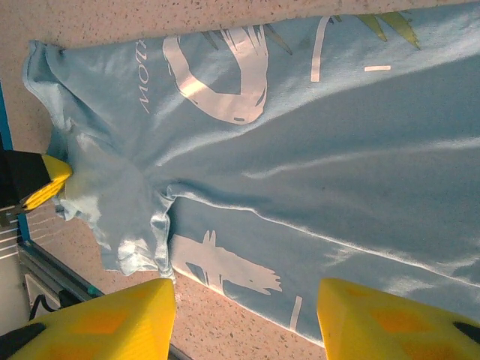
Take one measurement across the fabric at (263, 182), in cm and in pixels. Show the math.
Actual span ≈ 20.9 cm
Edges: (250, 26), (276, 321)
Span in the image = √((276 − 250)² + (321 − 26)²) = 296 px
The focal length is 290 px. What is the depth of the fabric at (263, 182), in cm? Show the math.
Depth = focal length × actual span / span in the image = 290 × 20.9 / 296 = 20.5 cm
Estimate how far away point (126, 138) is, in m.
0.296
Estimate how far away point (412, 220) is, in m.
0.161
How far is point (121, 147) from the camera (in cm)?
30.4
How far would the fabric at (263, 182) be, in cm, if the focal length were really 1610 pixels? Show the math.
Depth = focal length × actual span / span in the image = 1610 × 20.9 / 296 = 113.7 cm
